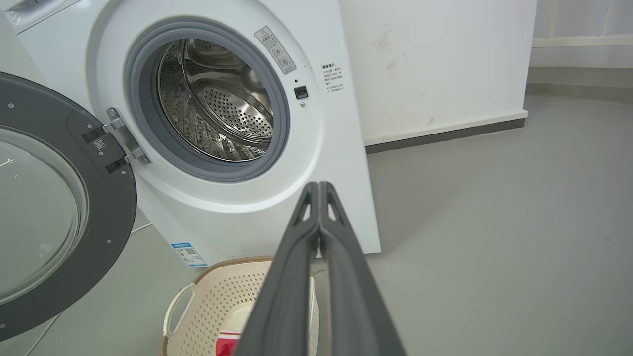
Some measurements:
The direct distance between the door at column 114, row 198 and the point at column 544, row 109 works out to 165.6cm.
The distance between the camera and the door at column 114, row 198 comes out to 52.0cm.
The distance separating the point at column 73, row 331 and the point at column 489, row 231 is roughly 130.2cm.
